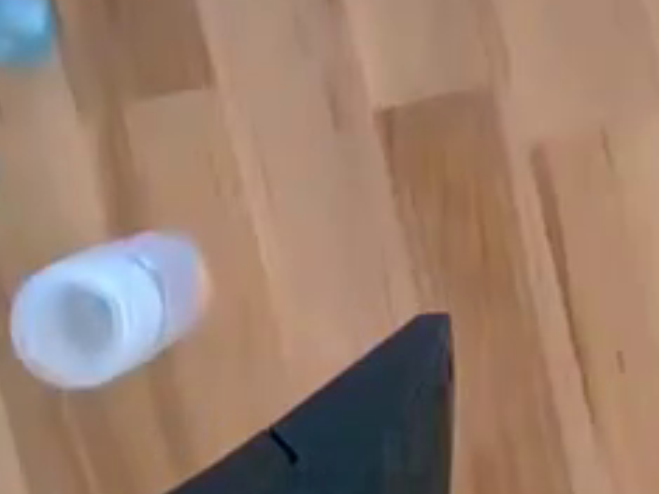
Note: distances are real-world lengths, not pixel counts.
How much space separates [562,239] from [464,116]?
49mm

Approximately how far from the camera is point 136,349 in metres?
0.246

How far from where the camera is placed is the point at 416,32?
0.911 feet

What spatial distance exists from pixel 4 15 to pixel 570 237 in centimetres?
17.3

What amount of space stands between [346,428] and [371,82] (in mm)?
216

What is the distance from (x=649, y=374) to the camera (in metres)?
0.278

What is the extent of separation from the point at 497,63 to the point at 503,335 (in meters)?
0.085

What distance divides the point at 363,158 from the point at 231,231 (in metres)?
0.046

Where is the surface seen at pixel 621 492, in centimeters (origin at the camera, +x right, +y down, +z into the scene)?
(9.4, 7.9, 28.4)

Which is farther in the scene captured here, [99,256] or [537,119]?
[537,119]

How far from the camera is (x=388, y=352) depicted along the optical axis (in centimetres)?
9.4

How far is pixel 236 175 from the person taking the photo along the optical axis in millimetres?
292

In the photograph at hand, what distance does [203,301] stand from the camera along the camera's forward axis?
0.953 feet

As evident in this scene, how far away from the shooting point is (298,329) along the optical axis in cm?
29.4

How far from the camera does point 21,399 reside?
310 mm

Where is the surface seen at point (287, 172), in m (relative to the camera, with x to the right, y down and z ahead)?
(-0.011, -0.023, 0.289)

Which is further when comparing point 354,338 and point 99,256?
point 354,338

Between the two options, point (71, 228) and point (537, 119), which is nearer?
point (537, 119)

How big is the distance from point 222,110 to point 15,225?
0.072 m

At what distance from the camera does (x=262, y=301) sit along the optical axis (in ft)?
0.967

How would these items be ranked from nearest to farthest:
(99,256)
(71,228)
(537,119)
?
(99,256) → (537,119) → (71,228)

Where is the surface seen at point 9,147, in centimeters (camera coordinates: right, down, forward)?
(-9.4, -3.1, 30.2)

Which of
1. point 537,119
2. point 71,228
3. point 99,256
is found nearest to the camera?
point 99,256
